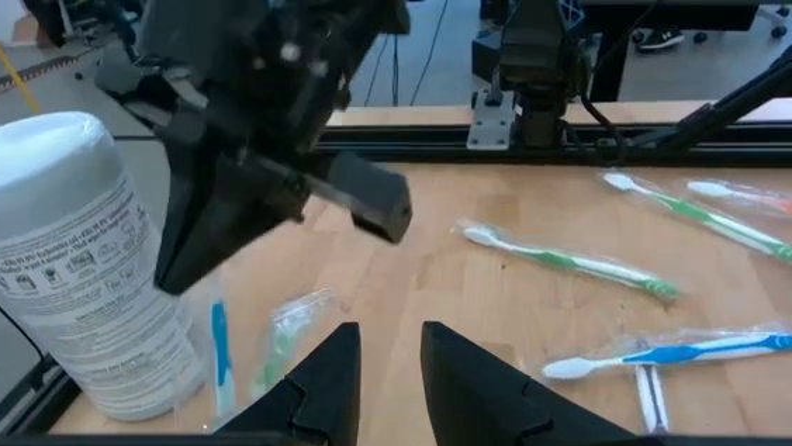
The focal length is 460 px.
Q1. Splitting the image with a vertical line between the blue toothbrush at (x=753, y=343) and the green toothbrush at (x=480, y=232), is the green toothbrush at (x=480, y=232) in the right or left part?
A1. left

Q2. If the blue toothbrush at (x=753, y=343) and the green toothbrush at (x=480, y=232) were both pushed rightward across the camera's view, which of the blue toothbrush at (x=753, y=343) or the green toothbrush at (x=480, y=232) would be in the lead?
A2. the blue toothbrush

